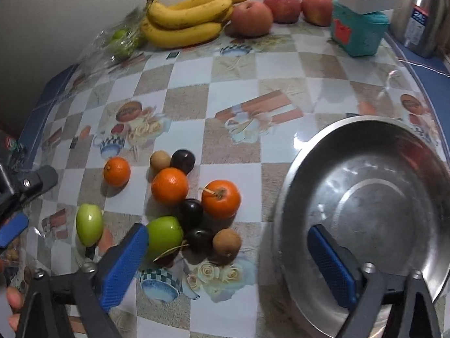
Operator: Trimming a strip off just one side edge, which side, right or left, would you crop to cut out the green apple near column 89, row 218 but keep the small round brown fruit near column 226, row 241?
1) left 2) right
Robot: 1
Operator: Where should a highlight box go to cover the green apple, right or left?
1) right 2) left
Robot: 2
